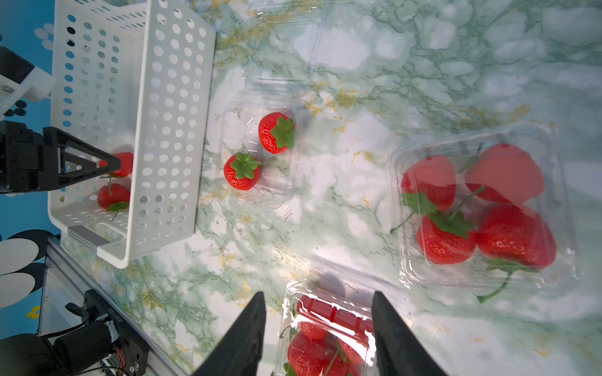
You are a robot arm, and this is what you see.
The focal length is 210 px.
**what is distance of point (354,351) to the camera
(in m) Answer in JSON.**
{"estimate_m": 0.179}

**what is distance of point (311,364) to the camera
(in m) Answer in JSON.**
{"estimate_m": 0.192}

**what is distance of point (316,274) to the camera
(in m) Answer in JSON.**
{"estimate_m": 0.229}

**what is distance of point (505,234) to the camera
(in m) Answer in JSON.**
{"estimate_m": 0.140}

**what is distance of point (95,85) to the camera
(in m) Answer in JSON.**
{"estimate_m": 0.323}

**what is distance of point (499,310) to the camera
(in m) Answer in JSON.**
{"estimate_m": 0.168}

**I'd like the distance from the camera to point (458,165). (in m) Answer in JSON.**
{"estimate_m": 0.160}

